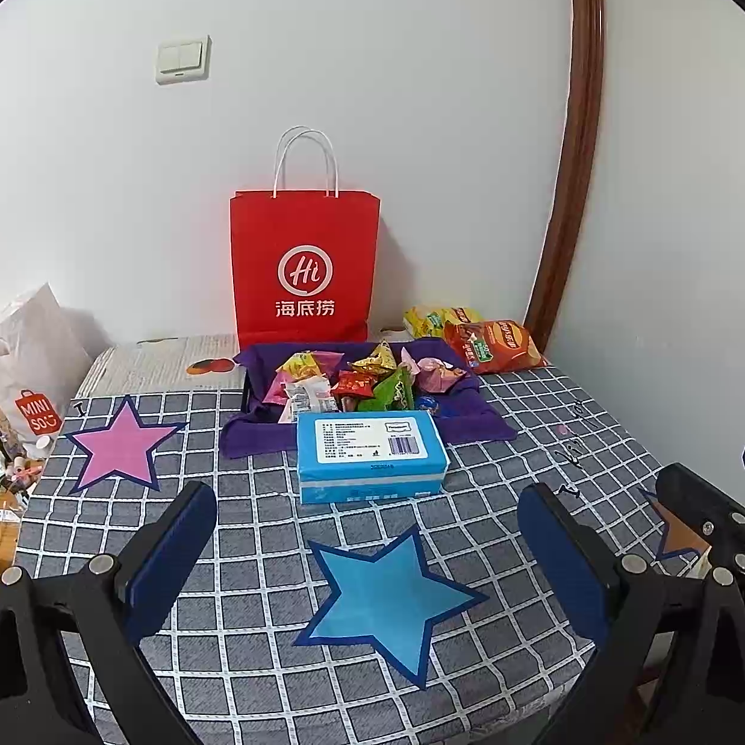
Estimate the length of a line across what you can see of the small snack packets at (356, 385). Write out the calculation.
Physical span ≈ 4.9 cm
Edges: (336, 384), (372, 386)
Apparent span = √((372 − 336)² + (386 − 384)²) = 36 px
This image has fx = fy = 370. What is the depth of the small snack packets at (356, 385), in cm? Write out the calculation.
Distance = focal length × physical span / apparent span = 370 × 4.9 / 36 = 50.4 cm
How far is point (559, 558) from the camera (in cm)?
8.0
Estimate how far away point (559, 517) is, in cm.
8.6
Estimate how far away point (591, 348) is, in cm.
73.8
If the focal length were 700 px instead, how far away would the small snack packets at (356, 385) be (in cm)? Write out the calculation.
Distance = focal length × physical span / apparent span = 700 × 4.9 / 36 = 95.3 cm
